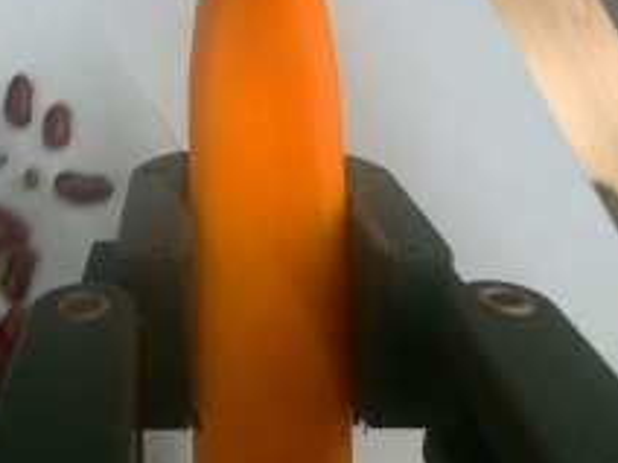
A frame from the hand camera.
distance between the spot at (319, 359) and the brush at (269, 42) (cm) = 4
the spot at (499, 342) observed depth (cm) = 7
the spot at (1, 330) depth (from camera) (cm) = 16
